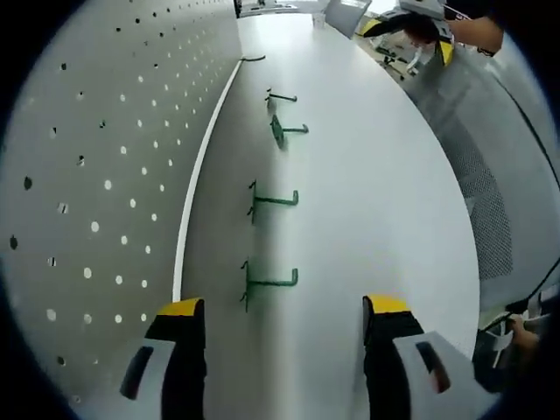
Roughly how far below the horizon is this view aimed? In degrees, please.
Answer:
66
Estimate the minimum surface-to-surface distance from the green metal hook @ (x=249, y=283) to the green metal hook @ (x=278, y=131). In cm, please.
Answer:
12.7
